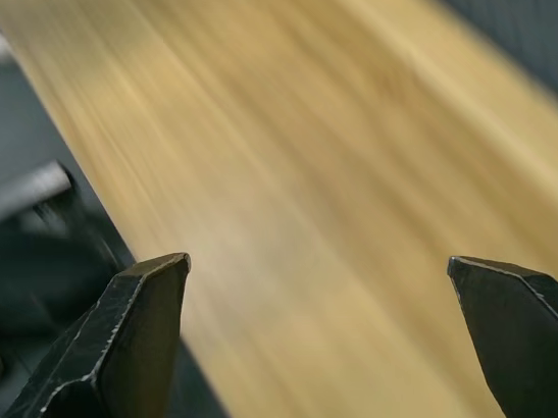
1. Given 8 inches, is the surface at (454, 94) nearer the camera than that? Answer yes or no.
No.
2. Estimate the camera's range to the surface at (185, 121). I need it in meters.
0.270 meters.
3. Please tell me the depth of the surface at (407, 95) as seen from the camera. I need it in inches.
10.8 inches.
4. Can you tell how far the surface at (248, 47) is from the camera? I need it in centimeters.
29.5 centimeters.
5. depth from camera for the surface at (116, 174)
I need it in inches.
10.0 inches.
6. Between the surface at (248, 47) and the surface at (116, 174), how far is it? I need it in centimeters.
13.0 centimeters.
